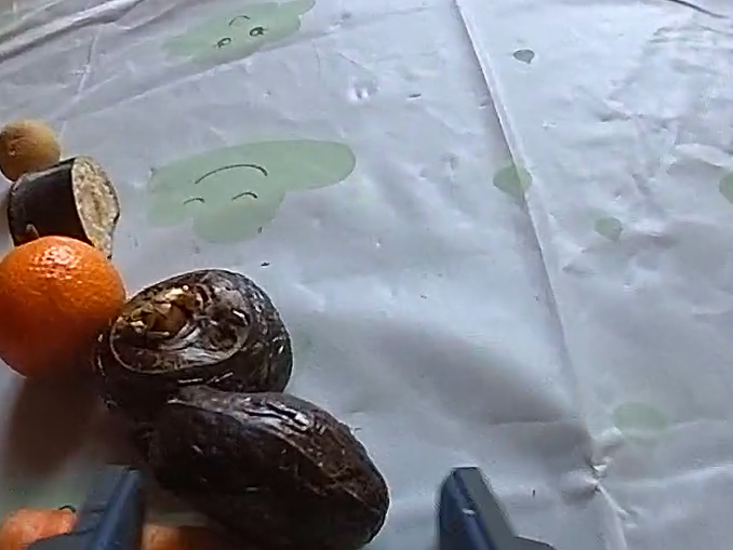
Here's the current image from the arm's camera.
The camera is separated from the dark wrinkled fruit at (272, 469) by 4.3 in.
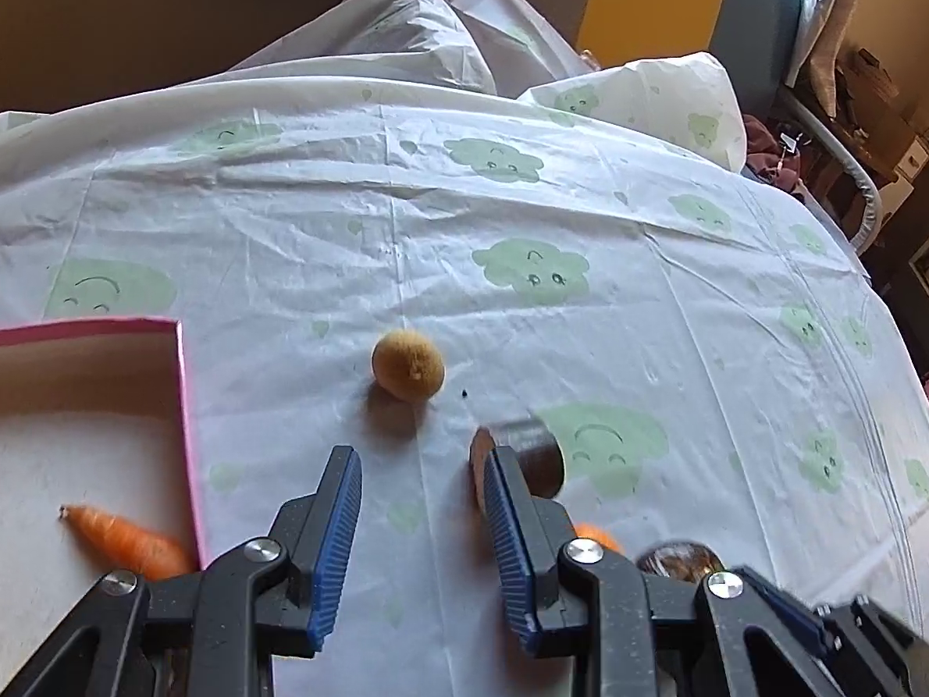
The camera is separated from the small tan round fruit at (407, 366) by 6.9 in.
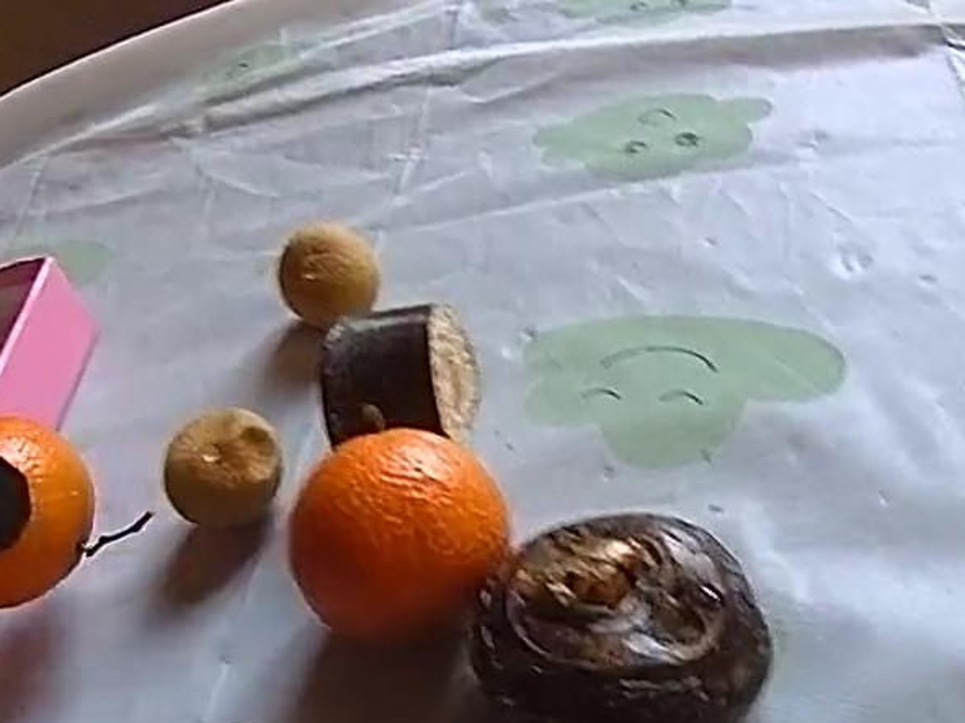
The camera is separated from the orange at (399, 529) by 6.4 in.
